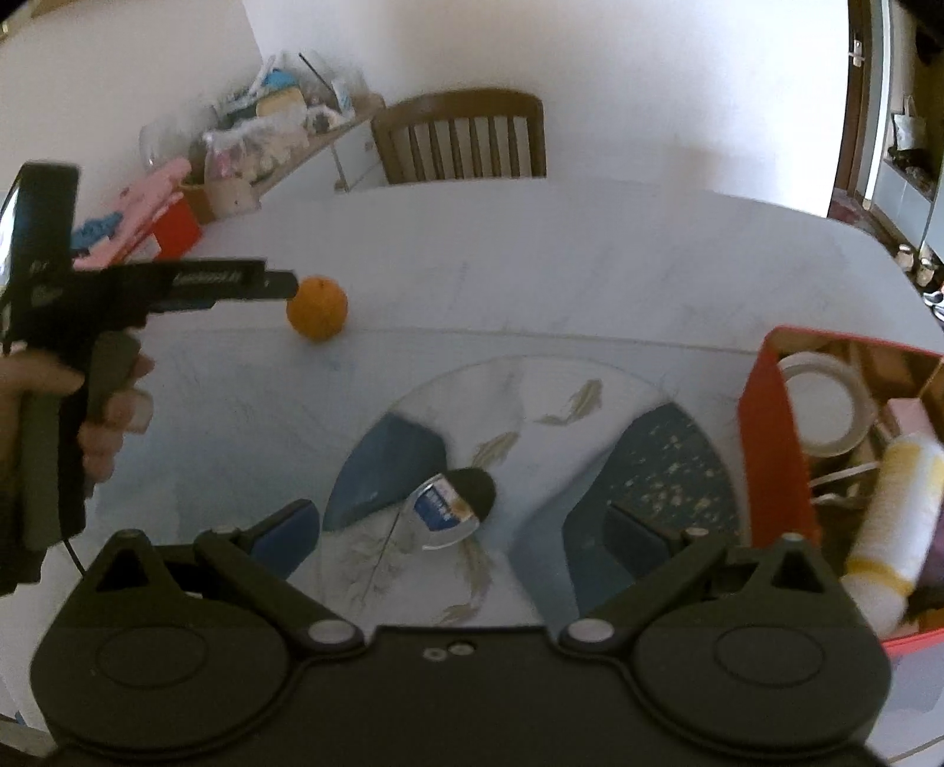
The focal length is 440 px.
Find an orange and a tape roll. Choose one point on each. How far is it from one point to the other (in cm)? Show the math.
Orange: at (317, 307), depth: about 33.9 cm
Tape roll: at (823, 405), depth: about 19.1 cm
Offset across the image: about 33.6 cm
Depth offset = 33.9 - 19.1 = 14.8 cm
Straight-line distance = sqrt(offset across the image^2 + depth offset^2) = sqrt(33.6^2 + 14.8^2) = 36.7 cm
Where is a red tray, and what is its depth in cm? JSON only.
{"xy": [767, 425], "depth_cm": 19.4}
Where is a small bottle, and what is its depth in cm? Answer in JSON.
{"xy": [455, 505], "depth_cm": 22.8}
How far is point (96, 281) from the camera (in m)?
0.135
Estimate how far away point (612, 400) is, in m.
0.272
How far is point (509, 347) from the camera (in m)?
0.319
